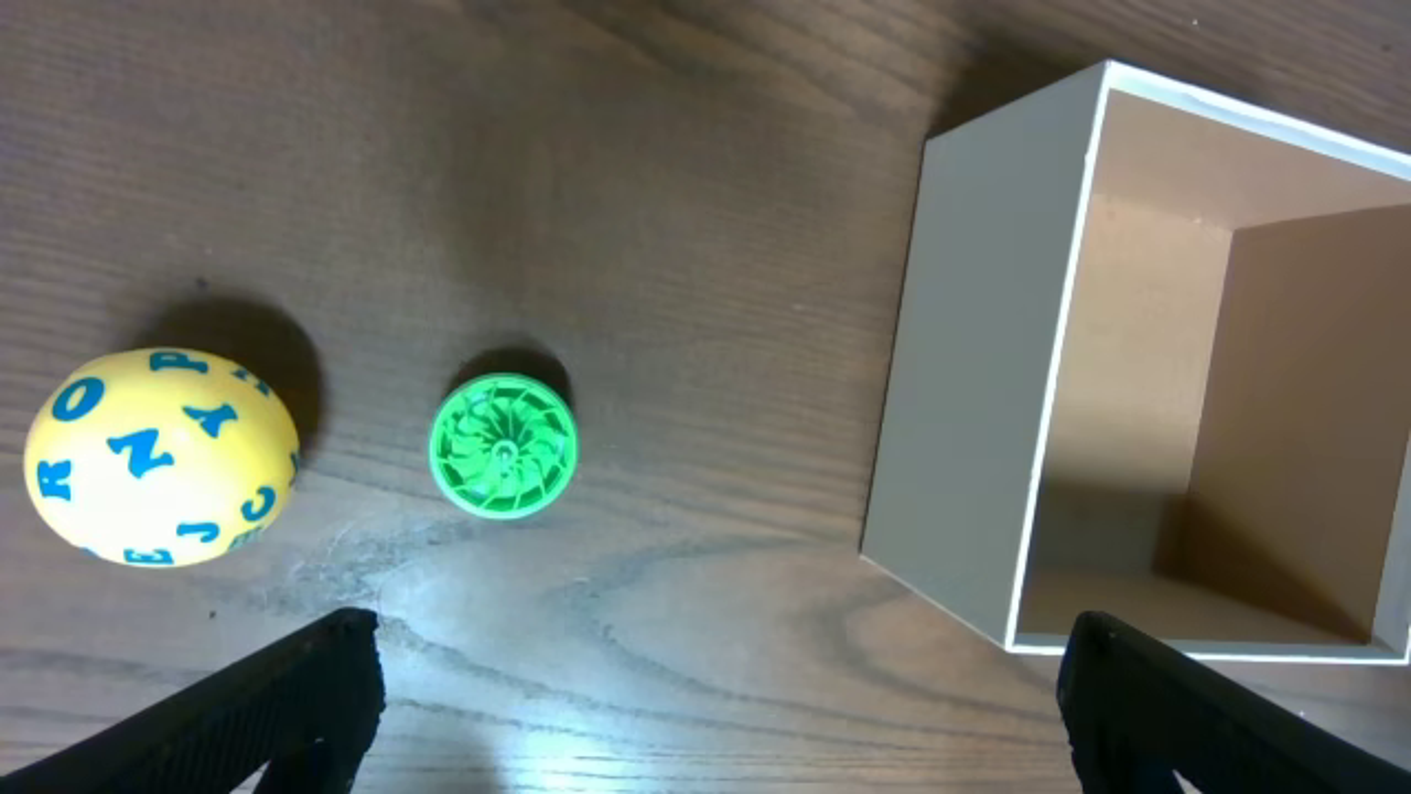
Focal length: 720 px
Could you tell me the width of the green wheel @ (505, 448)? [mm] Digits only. 51
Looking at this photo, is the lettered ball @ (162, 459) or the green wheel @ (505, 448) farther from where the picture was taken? green wheel
